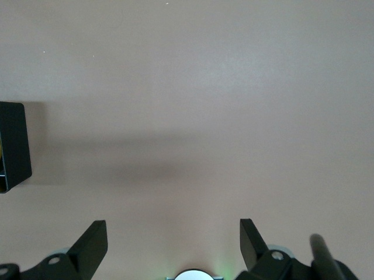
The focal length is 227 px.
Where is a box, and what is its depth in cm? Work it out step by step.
Location: (15, 145)
Endpoints: (16, 103), (16, 185)
Size in pixels = 185 - 103 = 82 px
Physical size ≈ 22.6 cm
Distance from the camera = focal length * physical size / size in pixels = 227 * 22.6 / 82 = 62.6 cm
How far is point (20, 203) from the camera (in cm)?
70.9
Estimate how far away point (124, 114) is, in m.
0.640
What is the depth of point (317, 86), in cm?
60.3
